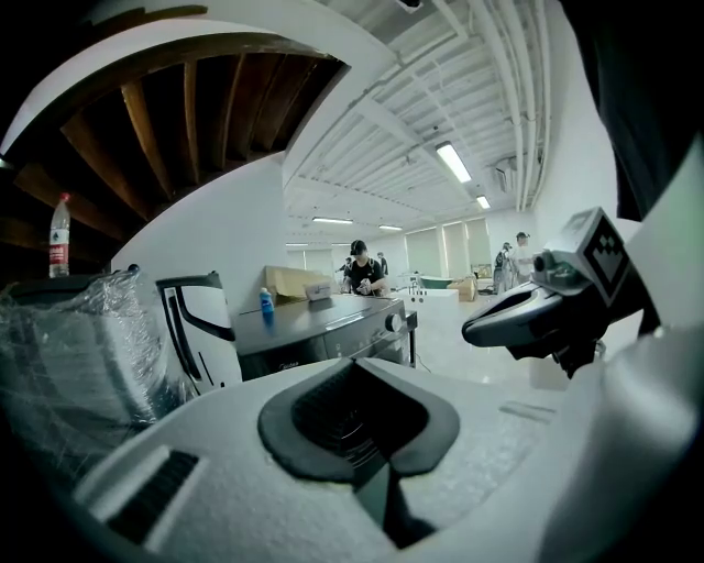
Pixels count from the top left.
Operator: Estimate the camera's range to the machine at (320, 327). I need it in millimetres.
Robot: 457 mm
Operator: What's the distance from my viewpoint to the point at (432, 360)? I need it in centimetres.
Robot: 190 cm
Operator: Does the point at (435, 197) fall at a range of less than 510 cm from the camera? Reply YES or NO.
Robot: YES
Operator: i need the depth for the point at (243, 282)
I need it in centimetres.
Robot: 146 cm
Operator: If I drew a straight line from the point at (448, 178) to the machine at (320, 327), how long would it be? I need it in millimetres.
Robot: 3286 mm
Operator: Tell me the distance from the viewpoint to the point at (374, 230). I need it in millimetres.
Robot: 5237 mm
